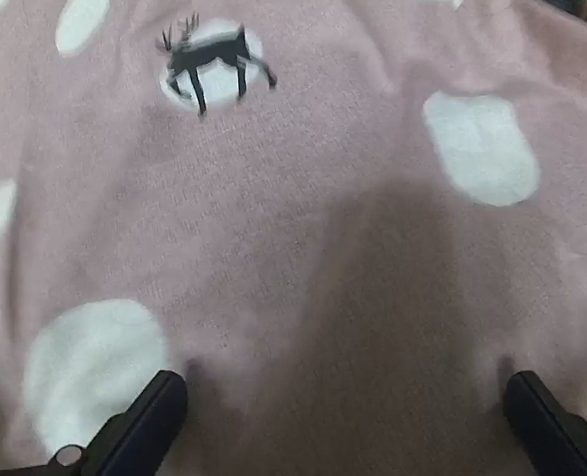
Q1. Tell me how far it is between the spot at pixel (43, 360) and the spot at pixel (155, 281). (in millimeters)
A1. 72 mm.

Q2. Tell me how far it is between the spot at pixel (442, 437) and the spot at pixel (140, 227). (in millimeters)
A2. 164 mm.

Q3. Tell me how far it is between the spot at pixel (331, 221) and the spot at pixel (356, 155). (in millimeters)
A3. 46 mm.

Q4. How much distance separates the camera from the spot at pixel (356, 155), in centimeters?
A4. 17.7 cm.

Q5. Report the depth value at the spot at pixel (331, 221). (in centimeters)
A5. 15.0 cm.

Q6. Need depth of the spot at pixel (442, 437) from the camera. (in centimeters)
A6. 9.8 cm.

